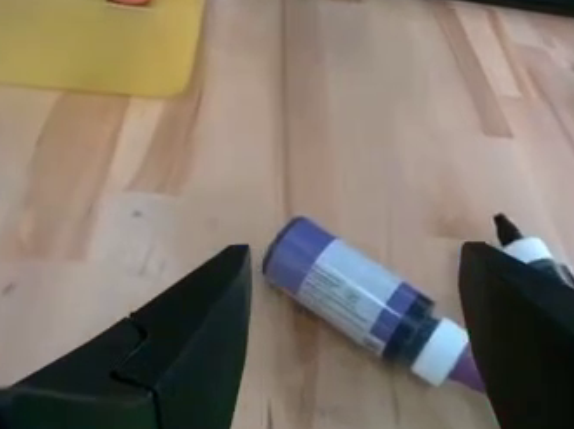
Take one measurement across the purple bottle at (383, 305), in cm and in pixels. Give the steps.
Actual size ≈ 3.4 cm
Opposite edges: (359, 343), (401, 279)
Apparent size = √((401 − 359)² + (343 − 279)²) = 77 px
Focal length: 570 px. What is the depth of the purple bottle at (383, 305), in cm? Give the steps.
Depth = focal length × actual size ÷ apparent size = 570 × 3.4 ÷ 77 = 25.2 cm
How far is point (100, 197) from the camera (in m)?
0.300
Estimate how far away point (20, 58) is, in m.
0.333
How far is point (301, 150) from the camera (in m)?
0.354
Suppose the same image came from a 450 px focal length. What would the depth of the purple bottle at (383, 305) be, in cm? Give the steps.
Depth = focal length × actual size ÷ apparent size = 450 × 3.4 ÷ 77 = 19.9 cm
